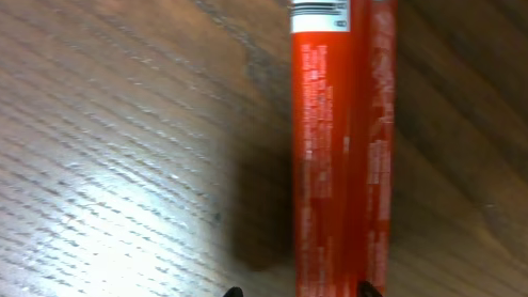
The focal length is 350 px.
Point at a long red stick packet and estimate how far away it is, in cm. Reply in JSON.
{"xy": [341, 25], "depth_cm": 9.0}
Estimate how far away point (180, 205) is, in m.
0.10
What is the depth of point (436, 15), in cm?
10.0
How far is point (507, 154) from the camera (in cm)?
11.2
